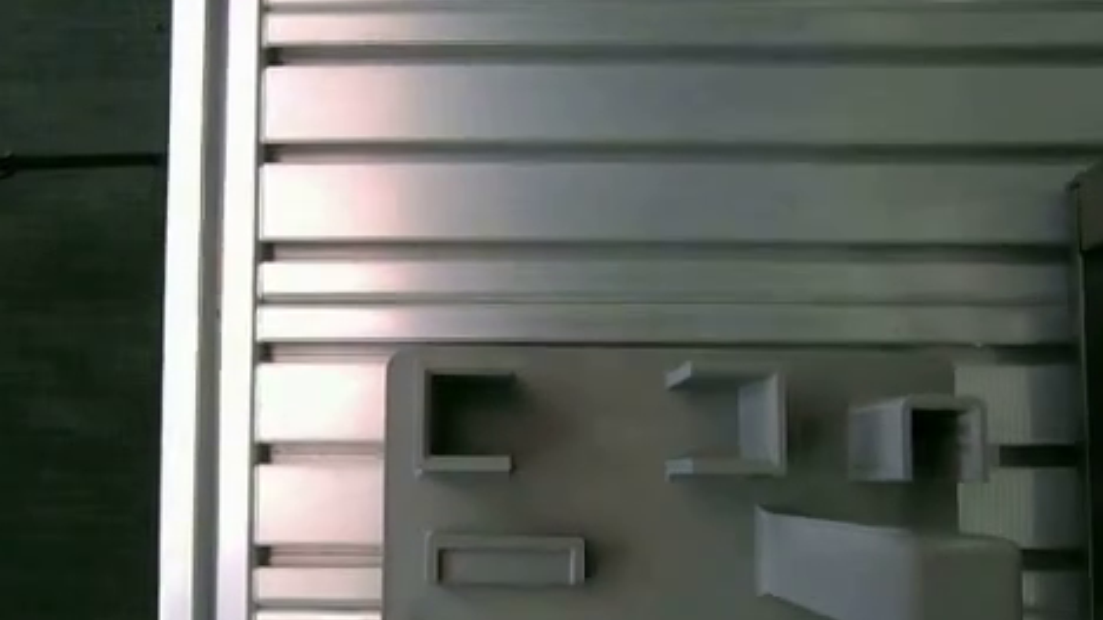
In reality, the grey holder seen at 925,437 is 4.7 centimetres wide.
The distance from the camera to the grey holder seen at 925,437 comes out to 33.6 centimetres.
